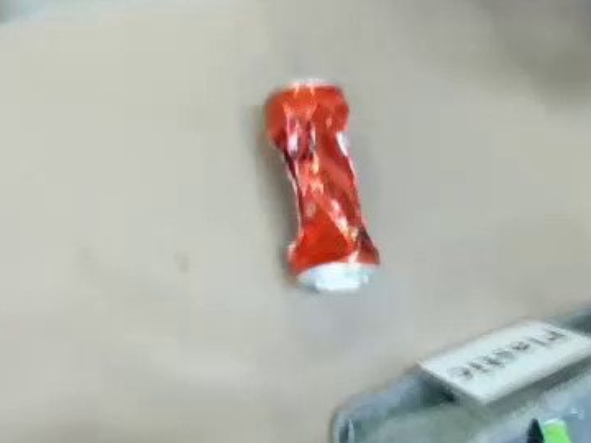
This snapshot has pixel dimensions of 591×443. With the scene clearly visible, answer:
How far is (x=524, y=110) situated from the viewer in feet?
1.55

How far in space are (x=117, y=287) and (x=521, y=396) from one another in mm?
246

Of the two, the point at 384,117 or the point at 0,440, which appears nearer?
the point at 0,440

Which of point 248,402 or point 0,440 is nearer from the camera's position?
point 0,440

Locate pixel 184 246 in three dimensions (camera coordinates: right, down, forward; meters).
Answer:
(-0.069, 0.015, 0.368)

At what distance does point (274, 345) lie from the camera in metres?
0.37

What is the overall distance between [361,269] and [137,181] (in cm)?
15.1

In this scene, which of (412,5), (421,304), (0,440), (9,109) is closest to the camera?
(0,440)

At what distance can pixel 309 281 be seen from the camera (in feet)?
1.20

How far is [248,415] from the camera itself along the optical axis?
35.5cm

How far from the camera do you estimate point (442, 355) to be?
1.305 ft

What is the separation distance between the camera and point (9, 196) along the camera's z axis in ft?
1.12

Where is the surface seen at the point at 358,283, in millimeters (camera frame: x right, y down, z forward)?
(39, 38, 368)

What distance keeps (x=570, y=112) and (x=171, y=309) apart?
0.38 meters

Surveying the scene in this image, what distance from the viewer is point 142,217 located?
0.36 metres

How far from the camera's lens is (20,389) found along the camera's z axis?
318 mm

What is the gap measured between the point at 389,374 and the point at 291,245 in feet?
0.37

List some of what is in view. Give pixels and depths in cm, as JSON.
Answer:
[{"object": "red can", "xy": [322, 186], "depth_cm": 36.2}]
